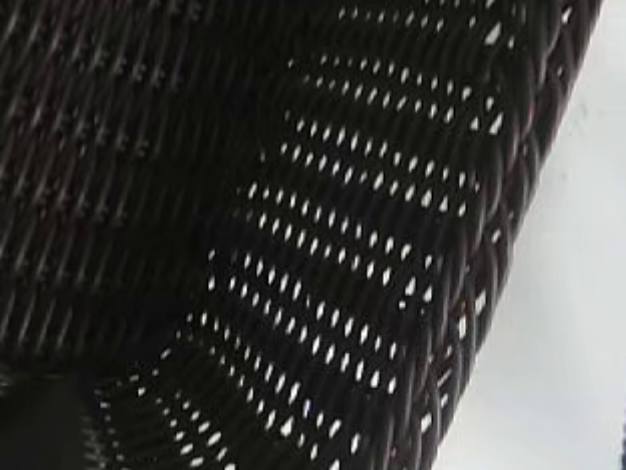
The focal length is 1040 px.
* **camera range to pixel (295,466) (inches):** 10.1
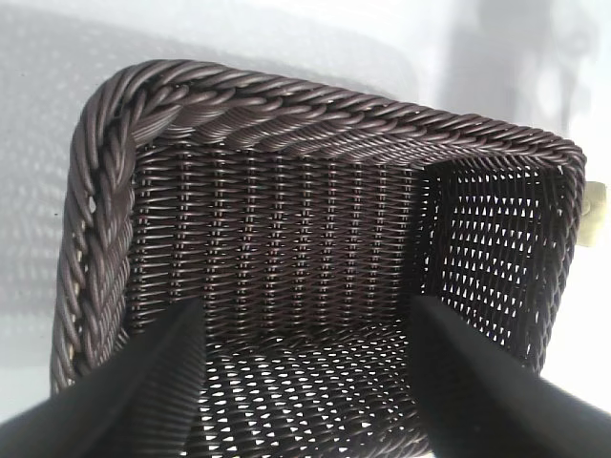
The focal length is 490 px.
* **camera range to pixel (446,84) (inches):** 15.6
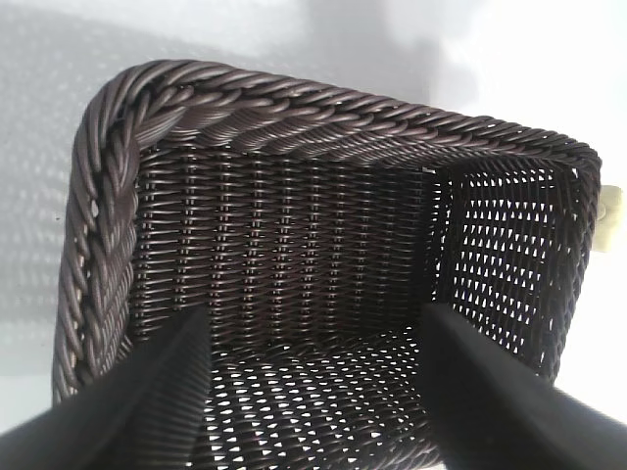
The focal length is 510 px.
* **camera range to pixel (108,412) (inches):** 2.9
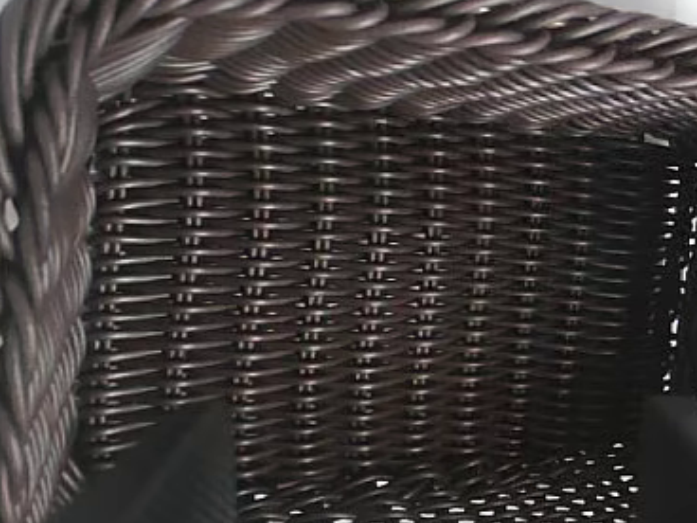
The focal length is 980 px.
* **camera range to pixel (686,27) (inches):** 9.2
